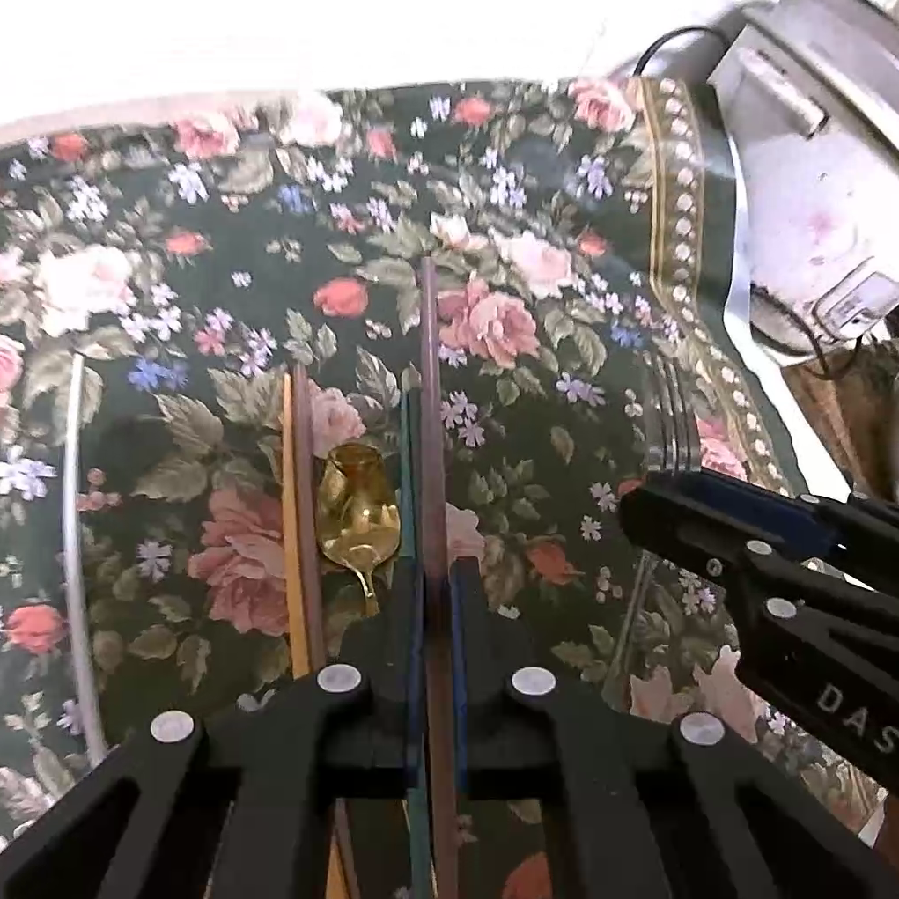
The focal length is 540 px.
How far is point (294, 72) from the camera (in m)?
0.28
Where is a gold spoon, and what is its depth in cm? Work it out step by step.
Pixel: (354, 501)
Edges: (357, 441), (357, 581)
Span in the image = 581 - 441 = 140 px
Physical span ≈ 5.4 cm
Depth = focal length * physical span / span in the image = 540 * 5.4 / 140 = 20.8 cm
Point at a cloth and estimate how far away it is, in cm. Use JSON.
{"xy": [527, 162], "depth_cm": 32.6}
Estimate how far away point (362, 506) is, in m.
0.20
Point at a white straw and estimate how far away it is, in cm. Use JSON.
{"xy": [72, 532], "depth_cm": 16.7}
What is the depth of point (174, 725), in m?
0.07
